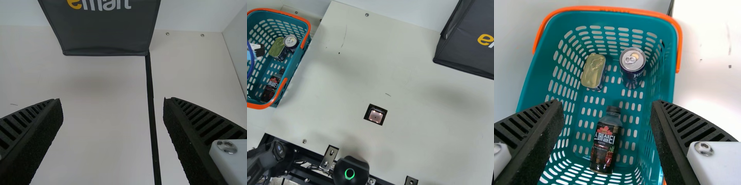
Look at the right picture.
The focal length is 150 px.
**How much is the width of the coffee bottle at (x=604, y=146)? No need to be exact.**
6 centimeters

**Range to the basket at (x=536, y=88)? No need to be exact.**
29 centimeters

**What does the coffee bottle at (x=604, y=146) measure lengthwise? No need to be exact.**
16 centimeters

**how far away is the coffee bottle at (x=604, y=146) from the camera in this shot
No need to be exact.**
36 centimeters

